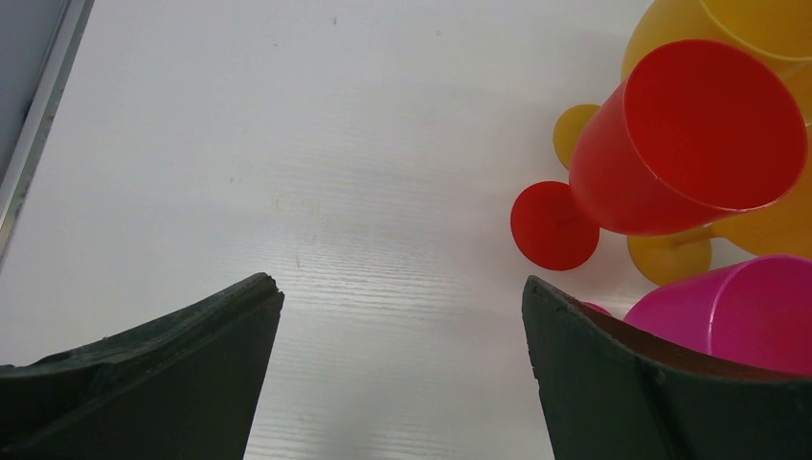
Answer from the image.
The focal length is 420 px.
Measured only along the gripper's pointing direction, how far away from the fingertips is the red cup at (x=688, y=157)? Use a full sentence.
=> Looking down the gripper's axis, the fingertips are behind the red cup at (x=688, y=157) by 8.9 cm.
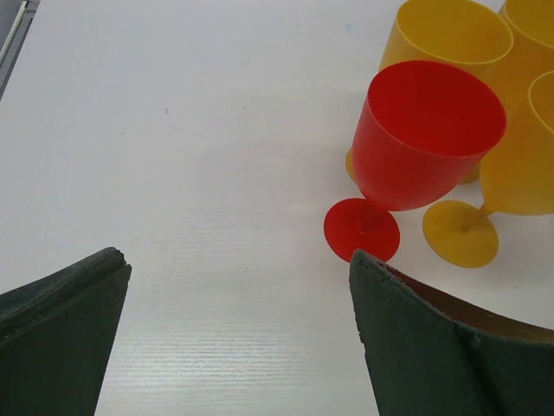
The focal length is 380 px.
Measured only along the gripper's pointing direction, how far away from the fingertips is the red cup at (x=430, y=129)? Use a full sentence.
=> Looking down the gripper's axis, the fingertips are behind the red cup at (x=430, y=129) by 13.7 cm.
